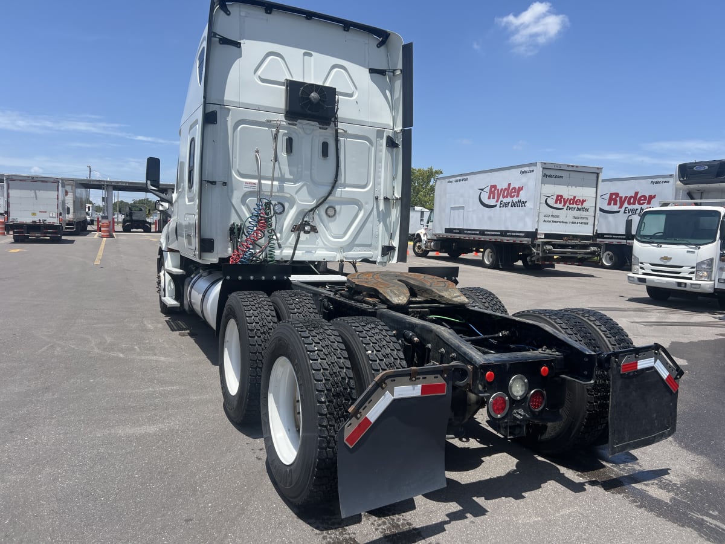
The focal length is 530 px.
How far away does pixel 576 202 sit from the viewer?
1897 cm

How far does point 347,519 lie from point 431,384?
3.29ft

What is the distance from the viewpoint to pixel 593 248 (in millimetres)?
18844

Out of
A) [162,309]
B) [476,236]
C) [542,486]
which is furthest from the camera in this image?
[476,236]

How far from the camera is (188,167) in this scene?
6379 millimetres

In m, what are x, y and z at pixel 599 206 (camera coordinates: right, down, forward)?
(9.70, -2.69, 21.59)

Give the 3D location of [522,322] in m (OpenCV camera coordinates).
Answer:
(1.13, 0.36, 3.71)

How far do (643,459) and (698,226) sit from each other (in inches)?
386

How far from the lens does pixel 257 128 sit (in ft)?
18.5

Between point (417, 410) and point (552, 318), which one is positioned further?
point (552, 318)

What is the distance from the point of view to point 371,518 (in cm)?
306

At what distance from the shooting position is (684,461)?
13.0ft

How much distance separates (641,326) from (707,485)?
6.52 meters

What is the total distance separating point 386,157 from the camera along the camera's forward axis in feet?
20.7

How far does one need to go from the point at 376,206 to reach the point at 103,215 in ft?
176

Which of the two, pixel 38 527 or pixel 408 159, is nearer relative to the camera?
pixel 38 527

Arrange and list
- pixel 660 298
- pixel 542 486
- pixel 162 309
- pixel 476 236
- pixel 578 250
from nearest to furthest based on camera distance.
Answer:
pixel 542 486
pixel 162 309
pixel 660 298
pixel 578 250
pixel 476 236

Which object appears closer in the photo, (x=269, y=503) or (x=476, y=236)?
(x=269, y=503)

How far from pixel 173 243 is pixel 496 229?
15665mm

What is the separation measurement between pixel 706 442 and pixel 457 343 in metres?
2.79

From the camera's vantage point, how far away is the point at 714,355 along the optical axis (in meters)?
7.35

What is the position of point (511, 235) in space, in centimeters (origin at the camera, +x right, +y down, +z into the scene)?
(568, -139, 2008)

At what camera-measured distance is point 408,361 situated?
371 cm
